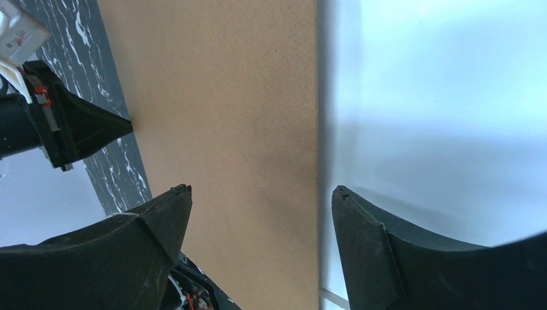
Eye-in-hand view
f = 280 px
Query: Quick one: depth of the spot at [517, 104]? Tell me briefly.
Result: About 10.6 centimetres from the camera.
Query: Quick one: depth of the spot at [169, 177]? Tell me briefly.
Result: About 34.2 centimetres from the camera.
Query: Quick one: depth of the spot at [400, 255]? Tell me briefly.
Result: About 7.0 centimetres from the camera.
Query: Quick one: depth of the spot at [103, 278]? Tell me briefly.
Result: About 7.1 centimetres from the camera.
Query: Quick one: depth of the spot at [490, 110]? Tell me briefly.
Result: About 11.2 centimetres from the camera.
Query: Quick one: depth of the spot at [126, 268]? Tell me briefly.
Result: About 8.2 centimetres from the camera.
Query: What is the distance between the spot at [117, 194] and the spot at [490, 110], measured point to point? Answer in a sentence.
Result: The distance is about 57.1 centimetres.
